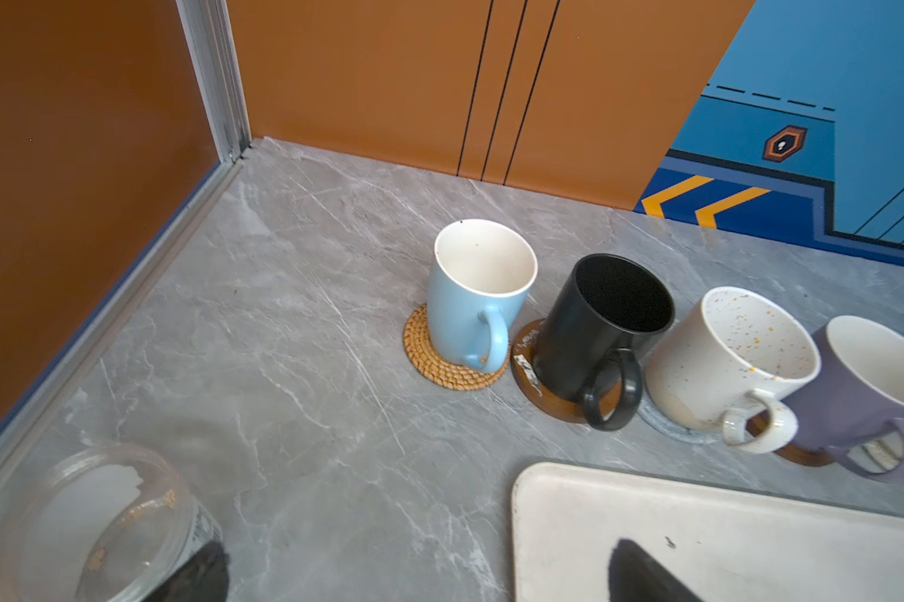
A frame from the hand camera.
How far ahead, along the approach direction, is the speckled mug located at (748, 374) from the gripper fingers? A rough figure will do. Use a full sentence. The fingertips would draw even with the speckled mug located at (748, 374) after a forward move of 18 cm.
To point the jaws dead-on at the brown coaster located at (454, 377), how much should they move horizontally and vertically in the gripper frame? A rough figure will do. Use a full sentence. The alignment correction needed for the brown coaster located at (454, 377) in the tool frame is 4 cm to the right and 11 cm down.
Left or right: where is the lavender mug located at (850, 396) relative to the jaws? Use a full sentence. Measured against the claw, the lavender mug located at (850, 396) lies right.
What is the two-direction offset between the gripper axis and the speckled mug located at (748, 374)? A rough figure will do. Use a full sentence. The alignment correction needed for the speckled mug located at (748, 374) in the tool frame is 24 cm to the right and 6 cm down.
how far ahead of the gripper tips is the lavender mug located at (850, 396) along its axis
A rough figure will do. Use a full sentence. The remaining forward travel before the fingers are even with the lavender mug located at (850, 396) is 19 cm.
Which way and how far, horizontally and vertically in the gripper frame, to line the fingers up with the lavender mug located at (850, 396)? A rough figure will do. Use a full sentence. In gripper coordinates, pointing the fingers straight at the lavender mug located at (850, 396) calls for a shift of 34 cm to the right and 9 cm down.
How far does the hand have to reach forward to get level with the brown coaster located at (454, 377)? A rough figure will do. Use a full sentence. In the gripper's forward direction, the gap from the tips to the brown coaster located at (454, 377) measures 25 cm.
